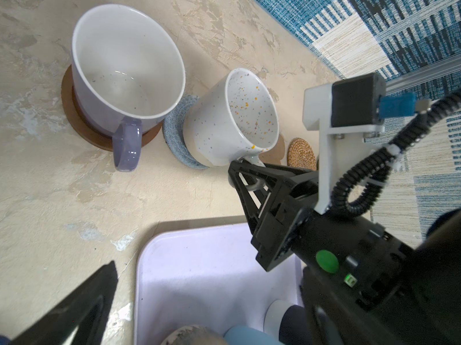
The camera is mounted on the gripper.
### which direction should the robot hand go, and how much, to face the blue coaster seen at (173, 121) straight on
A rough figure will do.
4 centimetres to the left and 2 centimetres up should do it.

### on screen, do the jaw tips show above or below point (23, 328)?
The jaw tips appear above point (23, 328) in the picture.

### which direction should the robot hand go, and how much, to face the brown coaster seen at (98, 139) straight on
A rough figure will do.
12 centimetres to the left and 2 centimetres up should do it.

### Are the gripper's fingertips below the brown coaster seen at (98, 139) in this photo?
Yes.

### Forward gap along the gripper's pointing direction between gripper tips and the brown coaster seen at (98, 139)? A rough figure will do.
14 centimetres in the pointing direction.

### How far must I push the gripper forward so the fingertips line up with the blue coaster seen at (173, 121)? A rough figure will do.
It's 20 centimetres.

